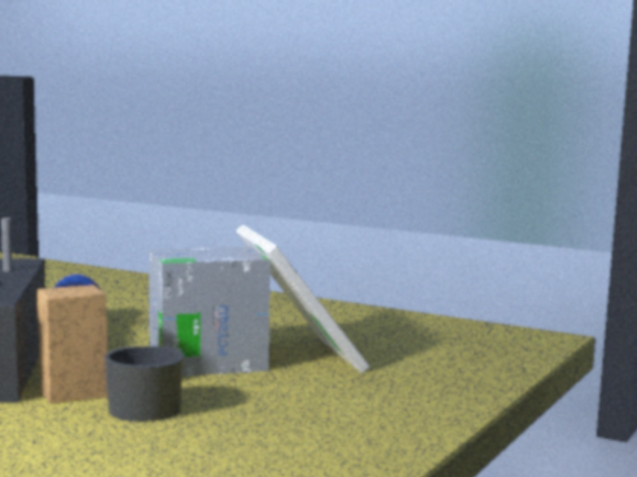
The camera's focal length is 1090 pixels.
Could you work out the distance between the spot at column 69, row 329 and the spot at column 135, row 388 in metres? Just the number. 0.066
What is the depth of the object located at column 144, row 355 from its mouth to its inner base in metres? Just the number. 0.034
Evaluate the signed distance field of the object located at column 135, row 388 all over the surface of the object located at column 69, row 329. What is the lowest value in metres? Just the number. 0.012
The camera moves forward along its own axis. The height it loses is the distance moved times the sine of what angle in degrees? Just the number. 10
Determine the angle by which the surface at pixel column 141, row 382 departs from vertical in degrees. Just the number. 3
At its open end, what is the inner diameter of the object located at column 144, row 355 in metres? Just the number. 0.045
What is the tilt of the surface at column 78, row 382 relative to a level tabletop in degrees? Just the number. 90
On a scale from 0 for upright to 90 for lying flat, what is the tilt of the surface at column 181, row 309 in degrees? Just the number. 0
